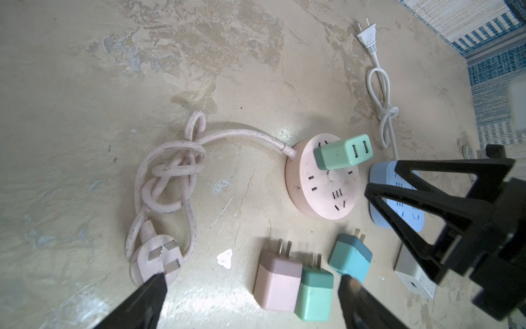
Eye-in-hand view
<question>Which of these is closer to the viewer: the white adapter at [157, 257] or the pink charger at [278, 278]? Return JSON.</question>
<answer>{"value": "white adapter"}</answer>
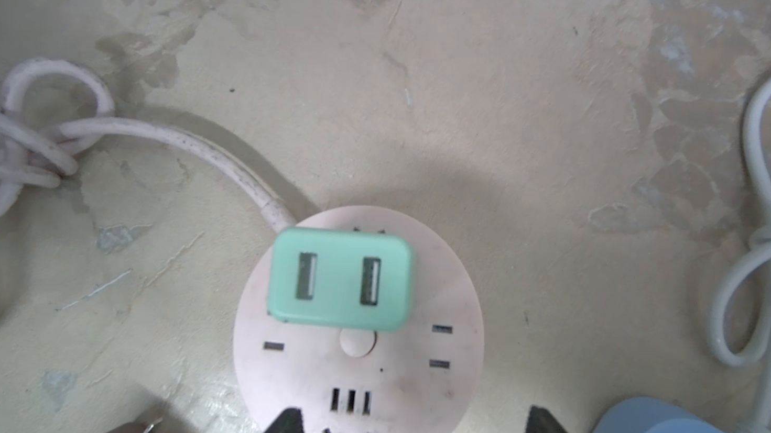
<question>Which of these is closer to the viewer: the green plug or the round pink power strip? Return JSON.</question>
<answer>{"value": "green plug"}</answer>
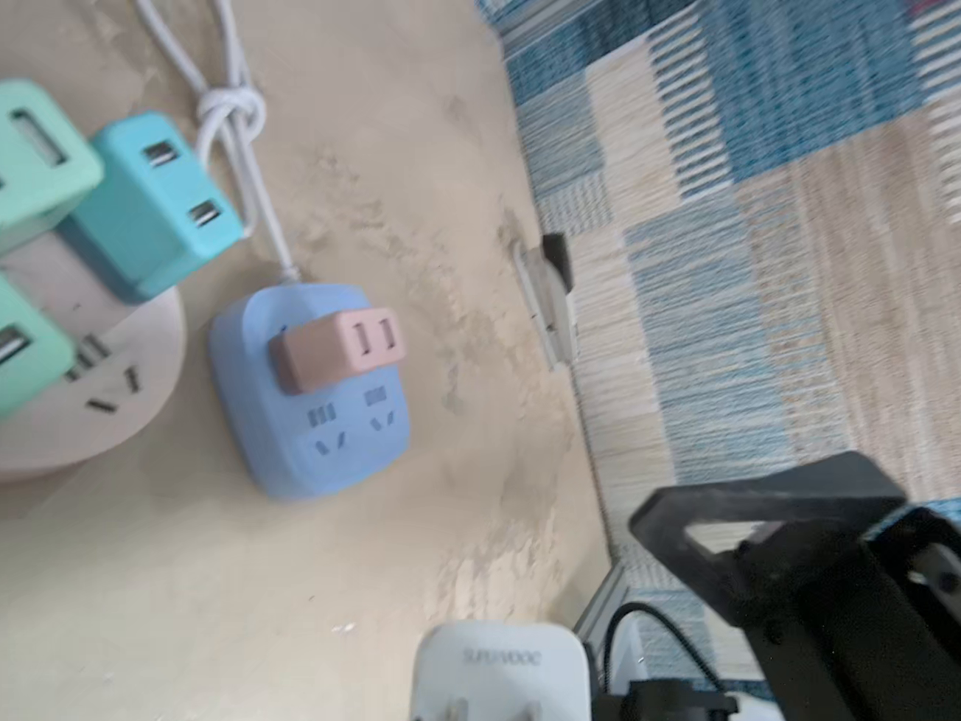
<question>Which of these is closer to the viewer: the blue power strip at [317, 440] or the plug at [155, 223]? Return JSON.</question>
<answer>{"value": "plug"}</answer>
